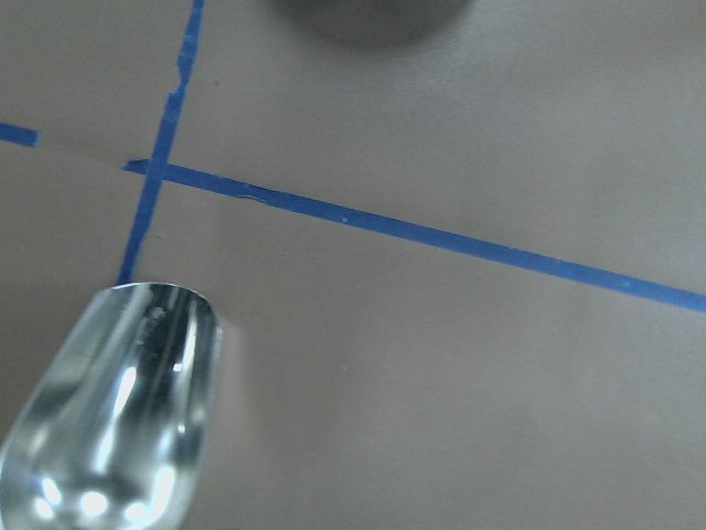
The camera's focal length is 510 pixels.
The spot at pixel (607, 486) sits 30 centimeters from the camera.
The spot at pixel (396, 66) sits 30 centimeters from the camera.
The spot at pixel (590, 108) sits 30 centimeters from the camera.
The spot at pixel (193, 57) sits 30 centimeters from the camera.
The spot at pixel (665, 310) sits 30 centimeters from the camera.
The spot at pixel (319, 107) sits 30 centimeters from the camera.
